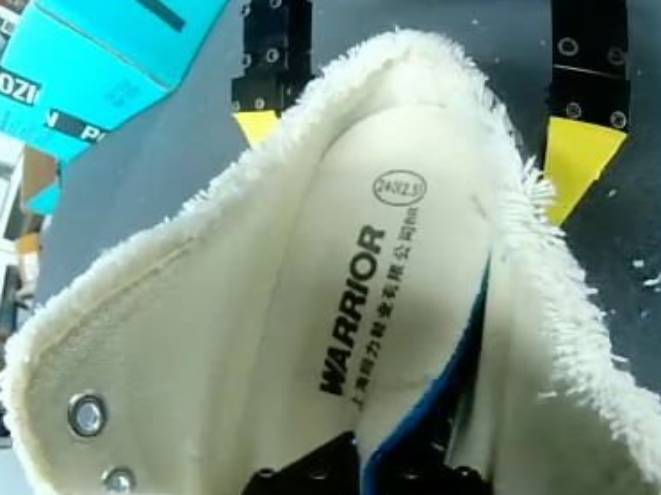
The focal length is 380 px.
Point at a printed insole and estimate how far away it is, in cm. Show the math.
Location: (378, 289)
Edge pixels: (283, 265), (469, 320)
Size in the image = √((469 − 283)² + (320 − 265)²) = 194 px
Actual size ≈ 5.2 cm
Depth = focal length × actual size ÷ size in the image = 380 × 5.2 ÷ 194 = 10.2 cm
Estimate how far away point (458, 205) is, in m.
0.097
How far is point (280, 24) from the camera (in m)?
0.094
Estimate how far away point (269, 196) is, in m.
0.093
